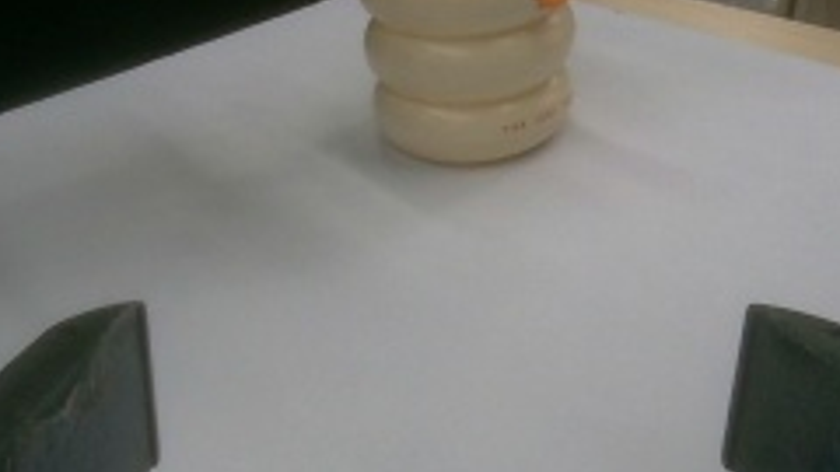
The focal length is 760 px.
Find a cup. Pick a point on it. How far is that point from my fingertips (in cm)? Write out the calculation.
Where the fingertips would meet: pixel (429, 334), depth ~ 11.2 cm
Cup: pixel (470, 29), depth ~ 33.1 cm
Ahead = object depth - fingertip depth = 33.1 - 11.2 = 21.9 cm
Right of the fingertips ~ 3.5 cm
Down from the fingertips ~ -12.0 cm
Distance = sqrt(ahead**2 + right**2 + down**2) = sqrt(21.9**2 + 3.5**2 + (-12.0)**2) = 25.2 cm
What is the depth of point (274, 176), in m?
0.392
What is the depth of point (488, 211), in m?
0.345
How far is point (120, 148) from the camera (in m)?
0.437
